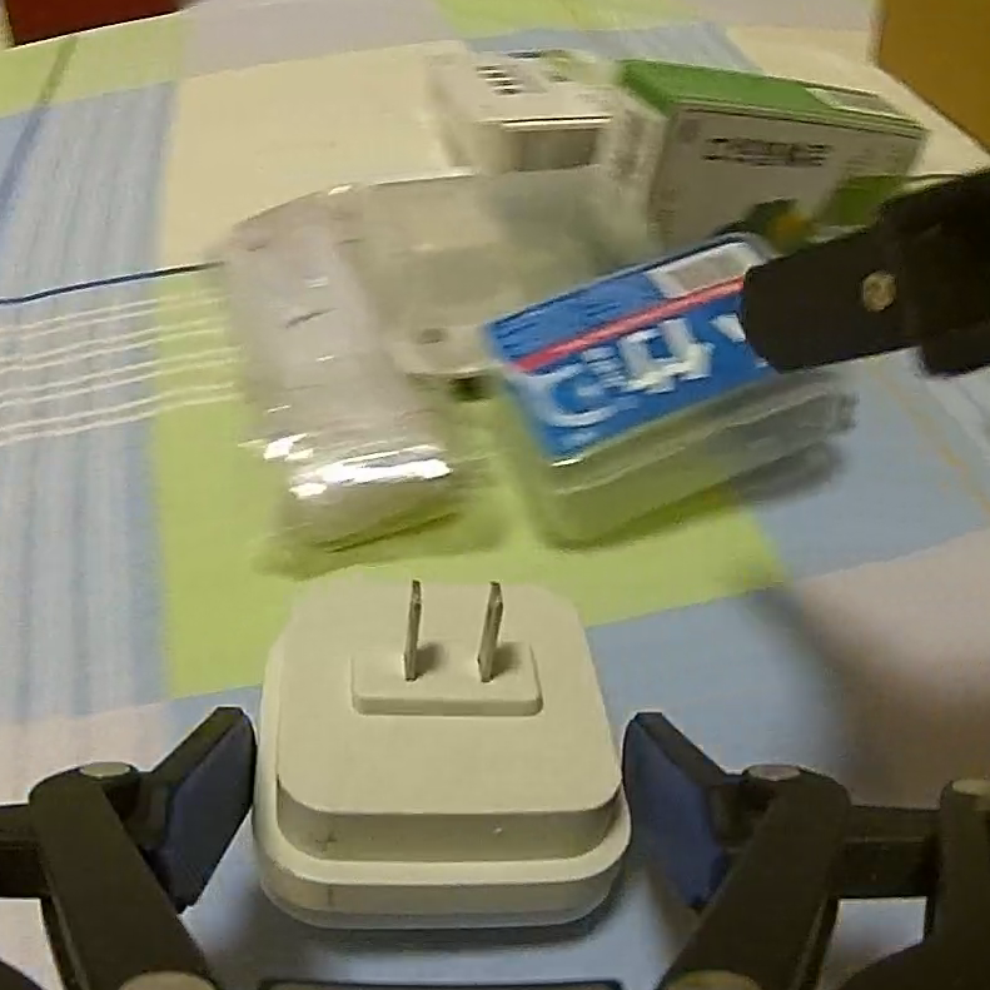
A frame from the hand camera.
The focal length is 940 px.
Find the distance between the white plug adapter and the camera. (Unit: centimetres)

13.5

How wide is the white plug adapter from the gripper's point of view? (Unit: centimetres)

5.4

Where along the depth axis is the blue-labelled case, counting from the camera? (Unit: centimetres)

20.8

